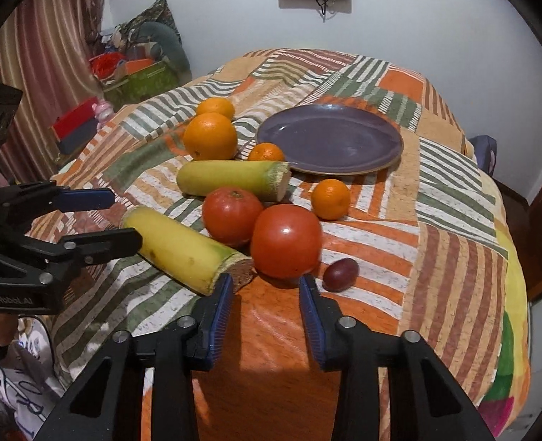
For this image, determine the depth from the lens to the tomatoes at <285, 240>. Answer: The distance from the camera to the tomatoes at <285, 240> is 128 mm.
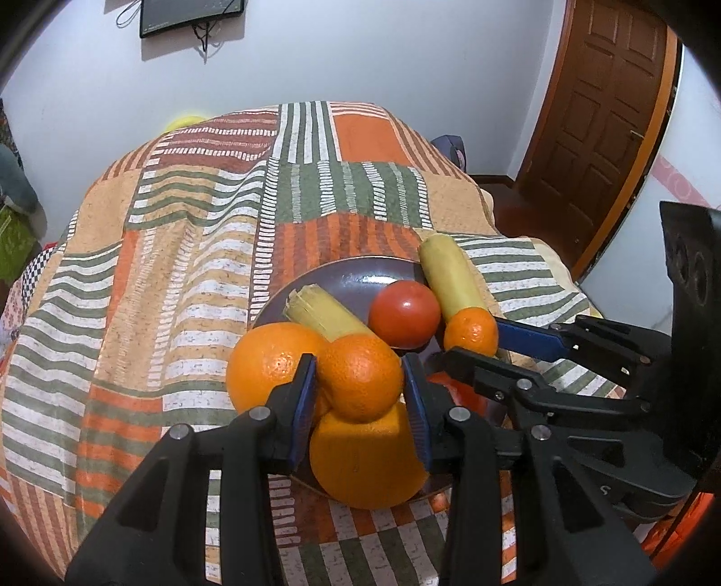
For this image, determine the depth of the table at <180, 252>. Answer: The distance from the camera to the table at <180, 252> is 243 mm.
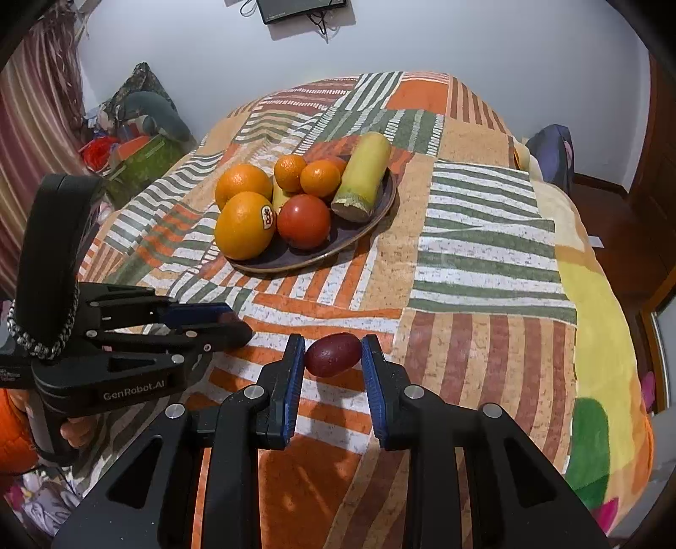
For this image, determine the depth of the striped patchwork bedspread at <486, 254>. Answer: The distance from the camera to the striped patchwork bedspread at <486, 254> is 179 mm.
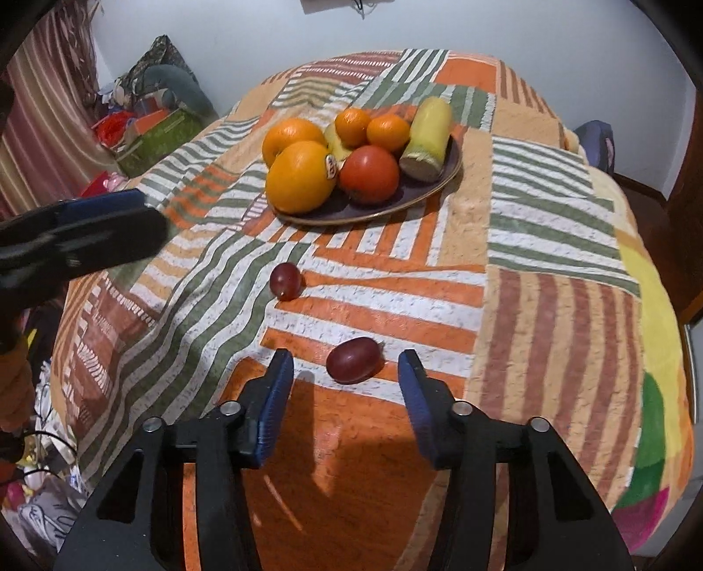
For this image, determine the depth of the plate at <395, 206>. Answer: The distance from the camera to the plate at <395, 206> is 198 mm.
